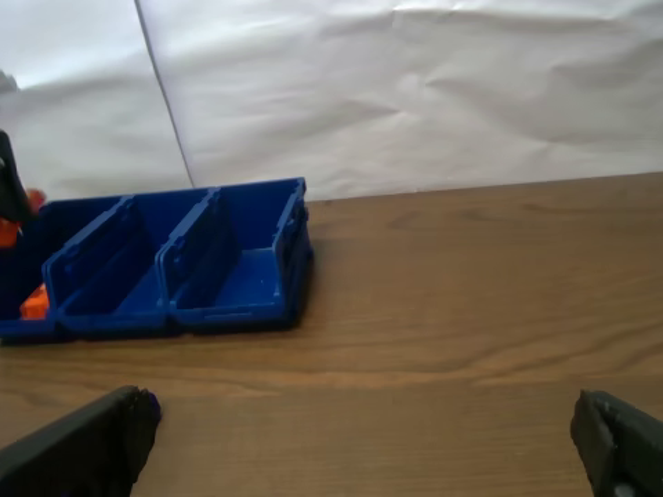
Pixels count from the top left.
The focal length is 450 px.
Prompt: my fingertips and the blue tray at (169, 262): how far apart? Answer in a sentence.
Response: The gap between the jaw tips and the blue tray is about 32.1 cm.

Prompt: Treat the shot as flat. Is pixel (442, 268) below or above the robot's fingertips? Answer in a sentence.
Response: In the shot, pixel (442, 268) is above the robot's fingertips.

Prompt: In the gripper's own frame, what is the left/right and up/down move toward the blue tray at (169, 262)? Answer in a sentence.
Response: Aligning the claw with the blue tray at (169, 262) in the gripper's own frame takes 16.9 cm left and 11.1 cm down.

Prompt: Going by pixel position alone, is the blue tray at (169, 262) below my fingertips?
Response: No.

